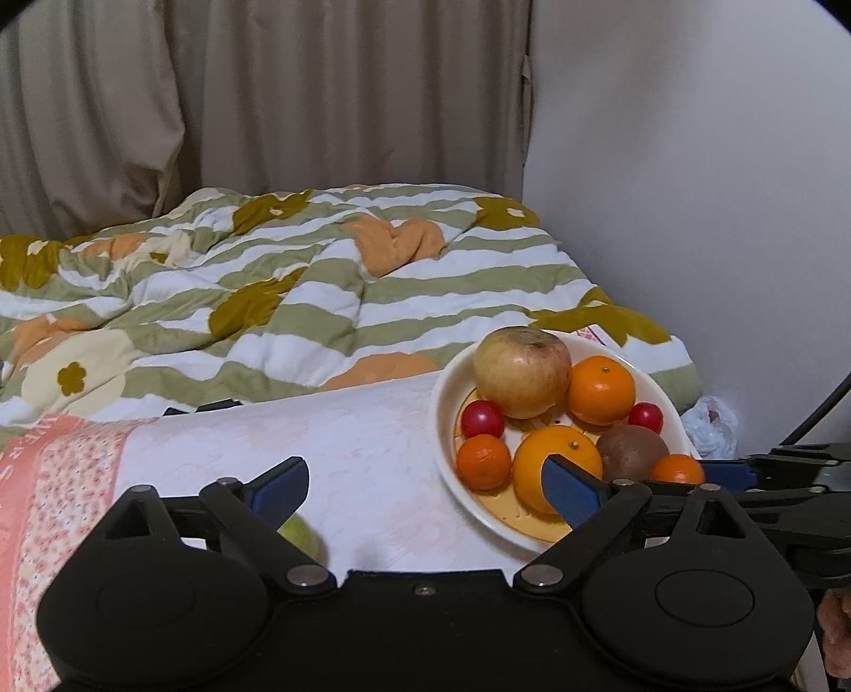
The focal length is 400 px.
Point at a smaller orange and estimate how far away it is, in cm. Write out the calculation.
Location: (483, 460)
Opposite edges: (483, 434), (483, 490)
Span in the image = 490 − 434 = 56 px
Real span ≈ 3.6 cm
Distance from the camera = focal length × real span / span in the image = 400 × 3.6 / 56 = 25.7 cm
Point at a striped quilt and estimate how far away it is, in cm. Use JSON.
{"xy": [228, 296], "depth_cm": 69.4}
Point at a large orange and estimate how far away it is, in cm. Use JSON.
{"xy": [601, 390], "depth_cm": 27.7}
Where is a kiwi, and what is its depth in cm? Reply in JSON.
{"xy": [631, 450], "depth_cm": 23.9}
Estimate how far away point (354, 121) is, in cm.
108.1
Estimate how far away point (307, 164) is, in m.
1.165
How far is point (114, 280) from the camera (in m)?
0.691
